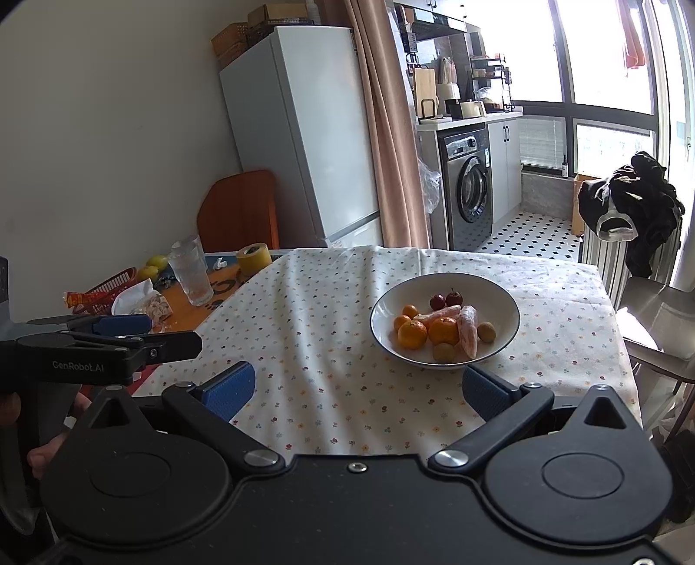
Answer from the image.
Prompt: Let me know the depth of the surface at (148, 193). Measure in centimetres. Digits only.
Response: 116.7

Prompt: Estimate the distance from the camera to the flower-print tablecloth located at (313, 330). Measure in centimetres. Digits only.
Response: 51.0

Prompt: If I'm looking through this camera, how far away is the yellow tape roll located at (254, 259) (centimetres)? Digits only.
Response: 72.5

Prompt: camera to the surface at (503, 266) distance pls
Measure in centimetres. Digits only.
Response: 57.3

